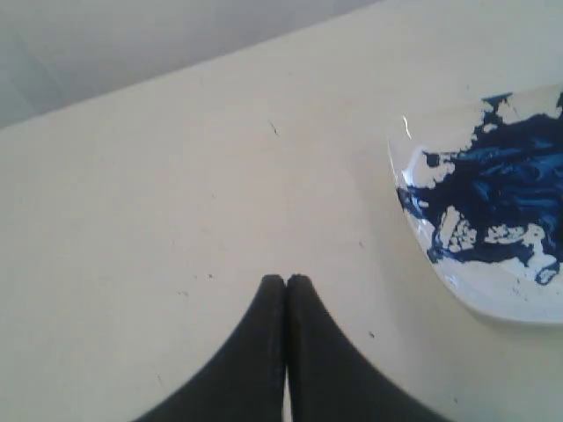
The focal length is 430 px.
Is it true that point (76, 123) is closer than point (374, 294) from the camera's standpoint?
No

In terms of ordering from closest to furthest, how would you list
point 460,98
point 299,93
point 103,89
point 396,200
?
point 396,200, point 460,98, point 299,93, point 103,89

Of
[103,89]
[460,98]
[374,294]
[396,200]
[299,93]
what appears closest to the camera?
[374,294]

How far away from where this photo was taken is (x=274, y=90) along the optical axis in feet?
1.857

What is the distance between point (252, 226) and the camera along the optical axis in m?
0.377

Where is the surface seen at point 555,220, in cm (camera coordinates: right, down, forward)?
(19.6, 2.0, 31.2)

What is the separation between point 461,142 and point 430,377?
0.731 ft

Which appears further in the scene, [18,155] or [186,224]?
[18,155]

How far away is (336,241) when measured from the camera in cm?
34.4

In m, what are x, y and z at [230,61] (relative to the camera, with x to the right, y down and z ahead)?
(-0.076, -0.200, 0.670)

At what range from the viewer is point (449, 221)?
33.1 cm

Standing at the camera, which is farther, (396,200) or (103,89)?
(103,89)

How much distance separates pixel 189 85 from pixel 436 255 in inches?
17.96

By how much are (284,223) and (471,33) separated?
386 mm

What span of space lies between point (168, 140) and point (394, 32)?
0.352m

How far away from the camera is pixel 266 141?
476mm

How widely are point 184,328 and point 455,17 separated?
0.553 meters

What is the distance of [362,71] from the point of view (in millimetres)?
552

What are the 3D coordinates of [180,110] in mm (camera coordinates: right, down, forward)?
(-133, -109, 581)

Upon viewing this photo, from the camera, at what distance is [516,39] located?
52.7 cm

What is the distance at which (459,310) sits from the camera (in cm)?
27.9

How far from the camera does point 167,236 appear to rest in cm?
39.1

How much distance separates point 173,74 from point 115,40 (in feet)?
0.344
